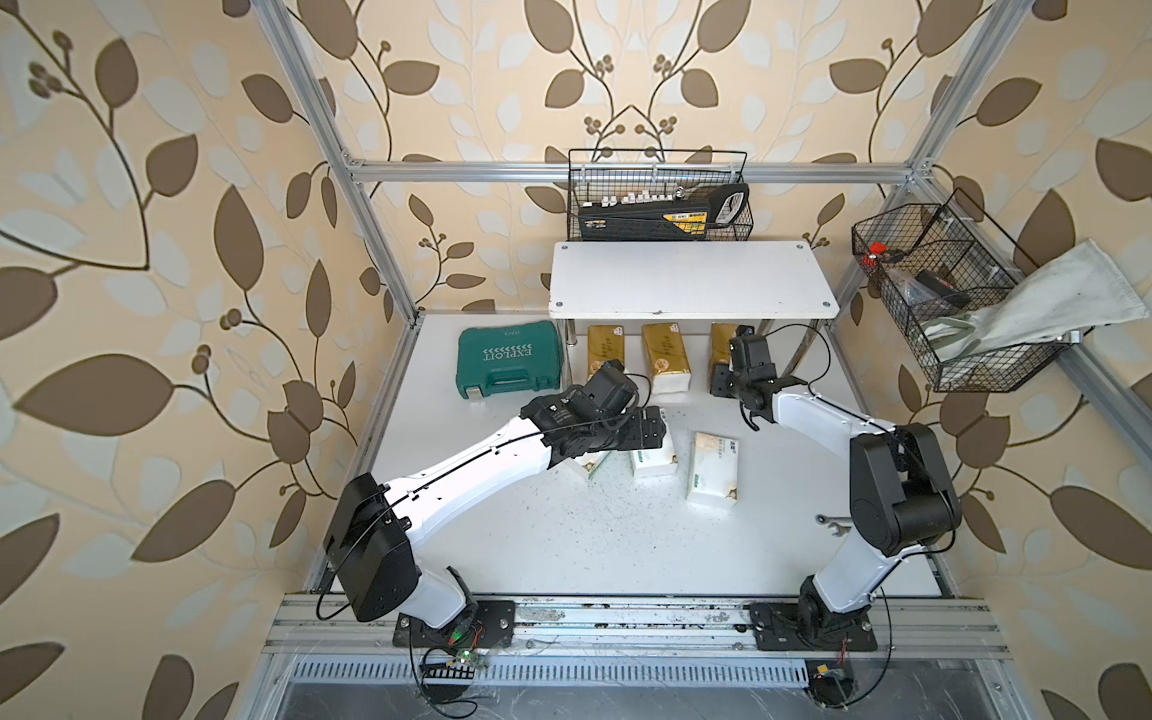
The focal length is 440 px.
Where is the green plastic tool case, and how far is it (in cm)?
(494, 359), 106.6 cm
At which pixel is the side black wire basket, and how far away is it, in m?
(910, 263), 0.895 m
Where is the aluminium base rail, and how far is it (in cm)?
(626, 627), 76.7 cm
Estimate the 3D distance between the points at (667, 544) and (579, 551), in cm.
16.8
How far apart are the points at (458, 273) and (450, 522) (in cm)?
82.6
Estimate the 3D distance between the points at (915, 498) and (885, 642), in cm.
43.1
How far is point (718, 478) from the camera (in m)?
0.877
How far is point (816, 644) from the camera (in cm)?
71.1
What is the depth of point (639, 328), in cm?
102.7
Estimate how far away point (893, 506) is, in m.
0.484
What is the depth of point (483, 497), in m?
0.489
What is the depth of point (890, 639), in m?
0.734
